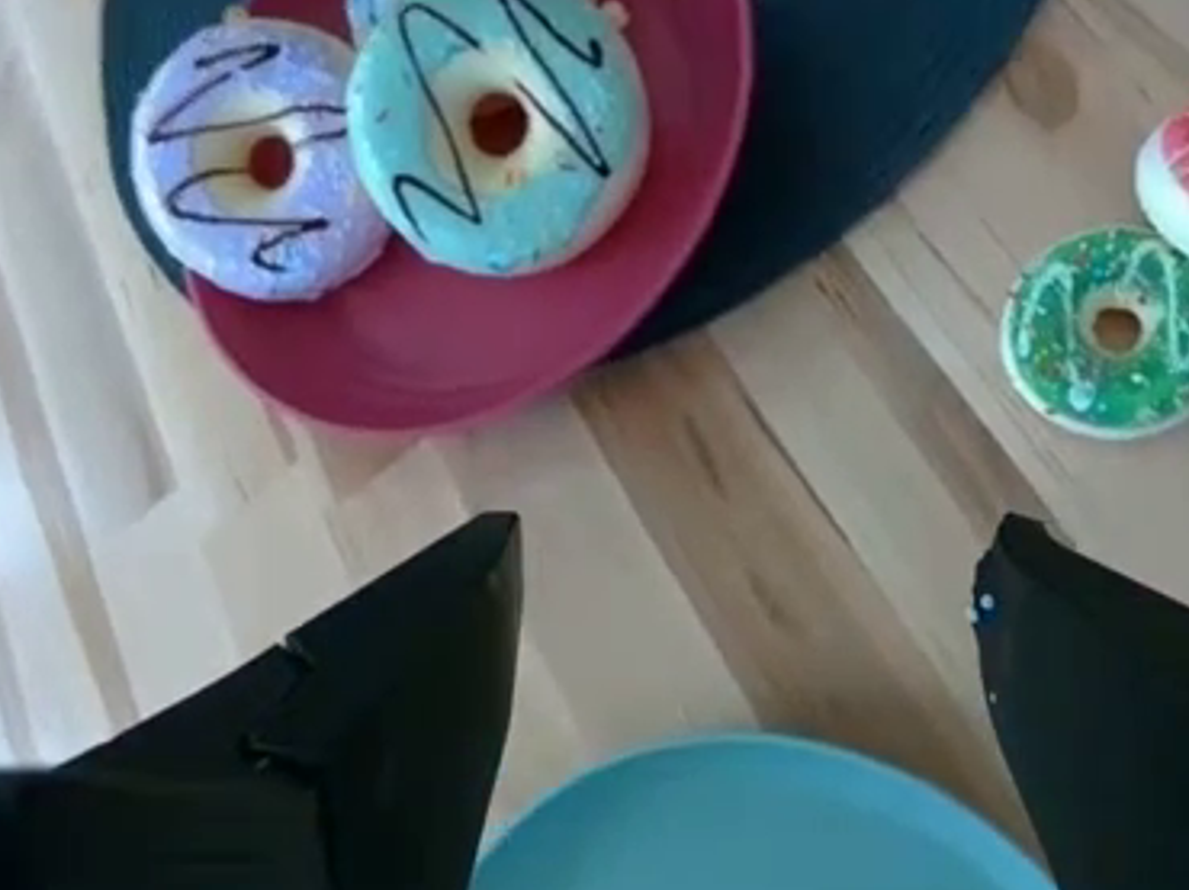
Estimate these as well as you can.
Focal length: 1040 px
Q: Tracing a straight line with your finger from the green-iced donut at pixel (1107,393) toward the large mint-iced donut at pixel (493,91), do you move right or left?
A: left
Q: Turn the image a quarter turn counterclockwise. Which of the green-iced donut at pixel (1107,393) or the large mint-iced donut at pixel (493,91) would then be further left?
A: the large mint-iced donut
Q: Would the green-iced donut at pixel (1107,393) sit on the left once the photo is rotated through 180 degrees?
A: yes
